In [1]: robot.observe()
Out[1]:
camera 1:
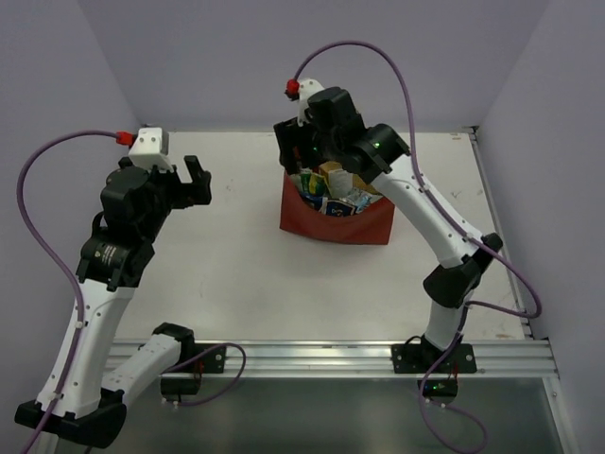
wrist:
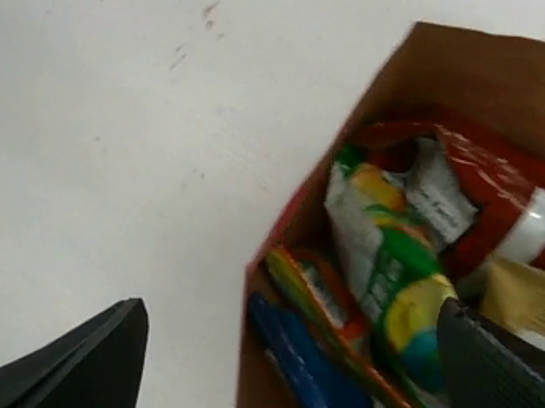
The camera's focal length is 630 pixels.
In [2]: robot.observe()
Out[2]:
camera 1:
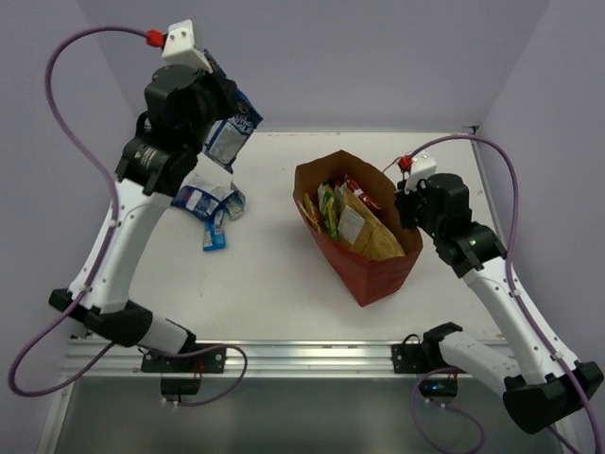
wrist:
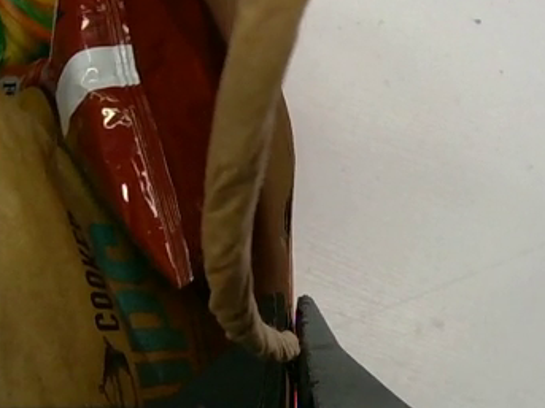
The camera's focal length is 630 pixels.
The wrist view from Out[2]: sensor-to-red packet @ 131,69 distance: 19cm
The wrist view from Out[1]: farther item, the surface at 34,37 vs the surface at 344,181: the surface at 34,37
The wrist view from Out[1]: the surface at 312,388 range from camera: 27cm
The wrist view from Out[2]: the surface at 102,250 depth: 19cm
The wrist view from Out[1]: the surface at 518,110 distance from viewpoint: 26cm
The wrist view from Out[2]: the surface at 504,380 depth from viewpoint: 38cm
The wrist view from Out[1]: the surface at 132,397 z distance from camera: 13cm
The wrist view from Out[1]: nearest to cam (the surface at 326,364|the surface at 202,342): the surface at 326,364
